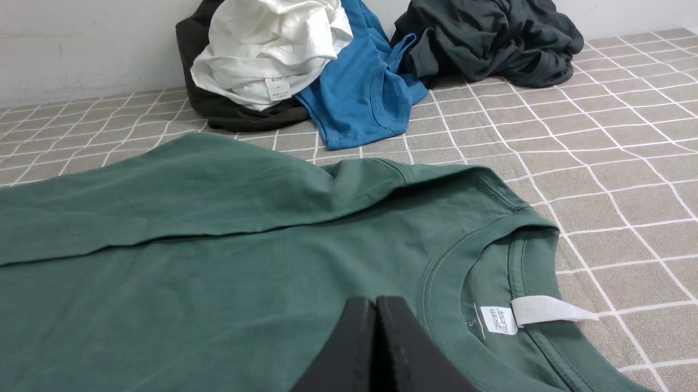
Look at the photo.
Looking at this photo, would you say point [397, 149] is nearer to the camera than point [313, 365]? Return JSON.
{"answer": false}
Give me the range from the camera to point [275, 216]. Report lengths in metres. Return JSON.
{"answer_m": 0.429}
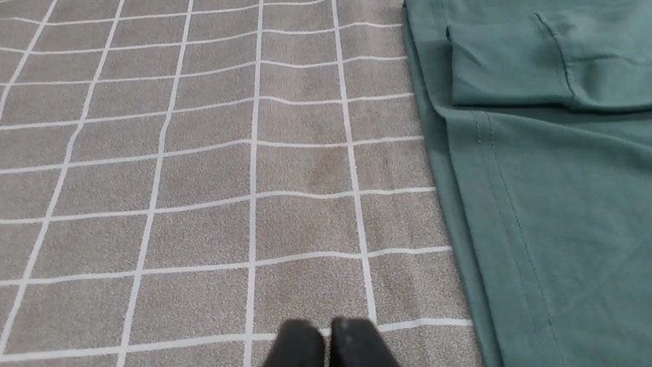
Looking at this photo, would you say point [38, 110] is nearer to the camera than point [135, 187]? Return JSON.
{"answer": false}
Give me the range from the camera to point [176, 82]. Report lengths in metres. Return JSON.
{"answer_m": 0.436}
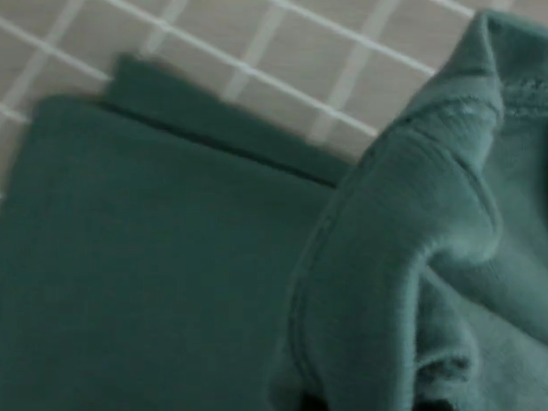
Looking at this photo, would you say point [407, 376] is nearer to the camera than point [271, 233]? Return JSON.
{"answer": true}
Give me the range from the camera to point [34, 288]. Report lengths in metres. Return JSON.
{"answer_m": 0.380}
